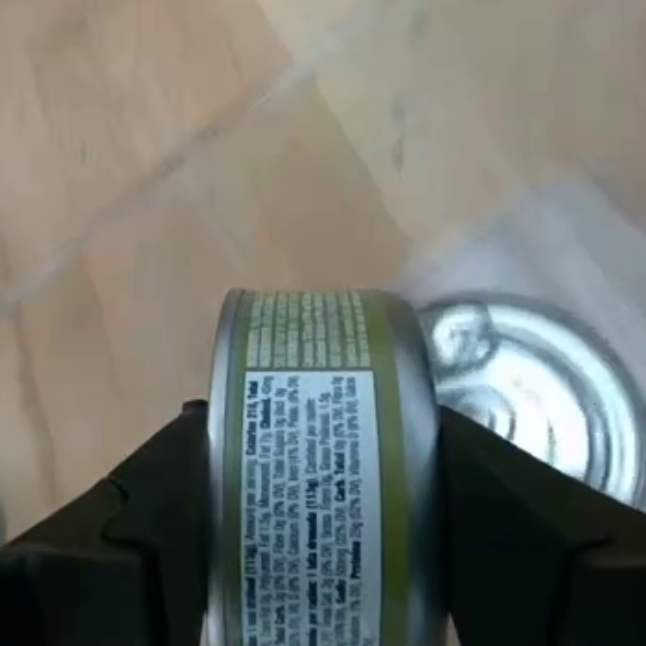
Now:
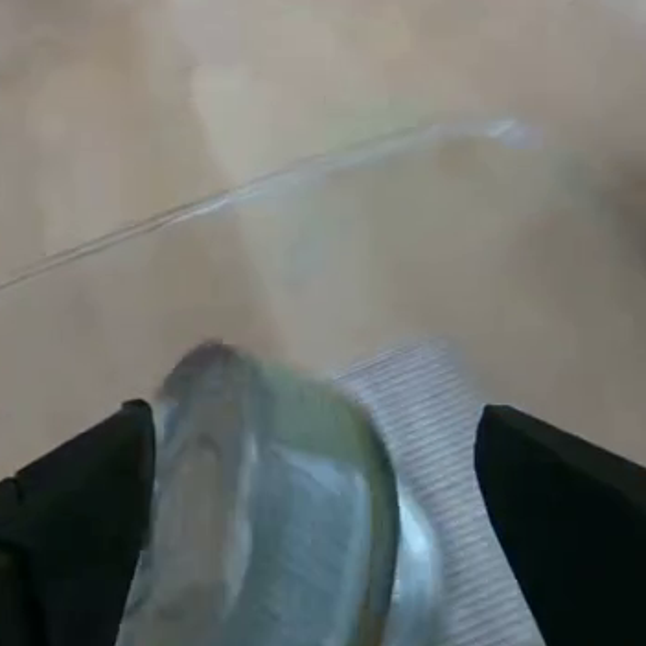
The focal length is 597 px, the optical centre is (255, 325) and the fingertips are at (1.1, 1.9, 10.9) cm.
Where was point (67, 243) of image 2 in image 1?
[150, 167]
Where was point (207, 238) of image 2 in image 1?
[296, 117]
